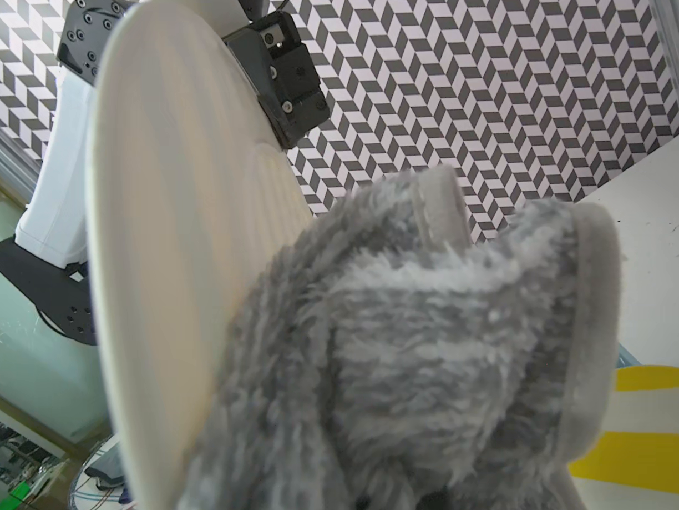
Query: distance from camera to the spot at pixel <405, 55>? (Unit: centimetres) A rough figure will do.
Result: Looks like 59cm.
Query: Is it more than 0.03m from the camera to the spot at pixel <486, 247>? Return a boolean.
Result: true
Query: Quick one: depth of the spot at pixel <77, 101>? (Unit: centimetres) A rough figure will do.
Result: 30cm, roughly.
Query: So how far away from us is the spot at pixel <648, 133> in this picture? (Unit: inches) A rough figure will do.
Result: 24in.
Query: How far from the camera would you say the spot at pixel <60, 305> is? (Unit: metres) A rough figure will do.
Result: That's 0.37m.
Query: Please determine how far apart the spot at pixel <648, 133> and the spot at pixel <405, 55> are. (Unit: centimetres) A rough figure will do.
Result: Looks like 44cm.
